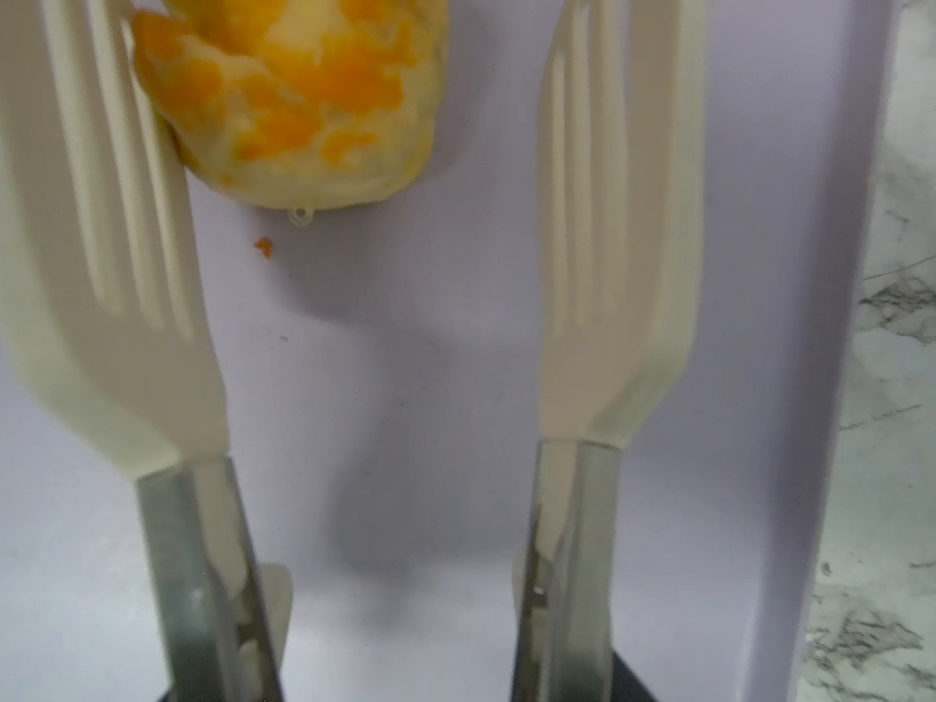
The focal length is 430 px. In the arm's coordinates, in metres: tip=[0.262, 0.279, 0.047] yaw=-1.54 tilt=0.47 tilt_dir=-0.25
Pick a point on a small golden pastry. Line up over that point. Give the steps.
Small golden pastry: at (296, 91)
Spot straight below the gripper: (392, 550)
Error right in the image ≈ -0.020 m
Error up in the image ≈ 0.093 m
Image right, in the arm's axes = (cos(yaw), sin(yaw)) = (cos(-1.54), sin(-1.54)) = (0.031, -1.000)
Image up, in the arm's axes = (-sin(yaw), cos(yaw)) = (1.000, 0.031)
Move = error right * image right + error up * image up = -0.020 * (0.031, -1.000) + 0.093 * (1.000, 0.031) = (0.092, 0.023) m
Target = tip + move = (0.262, 0.279) + (0.092, 0.023) = (0.354, 0.302) m
Length of the move = sqrt(0.092^2 + 0.023^2) = 0.095 m
Lined up before the move (within 0.02 m)? 0.095 >= 0.02, so no
